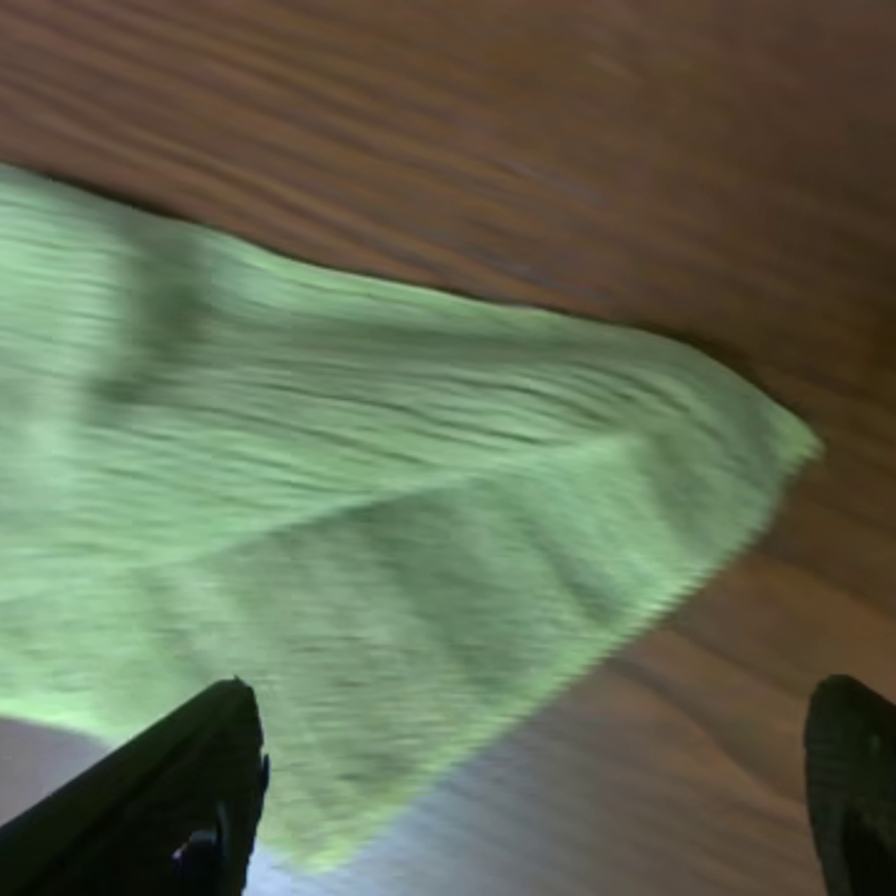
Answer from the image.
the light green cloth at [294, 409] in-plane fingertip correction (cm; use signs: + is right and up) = [-5.4, 0.0]
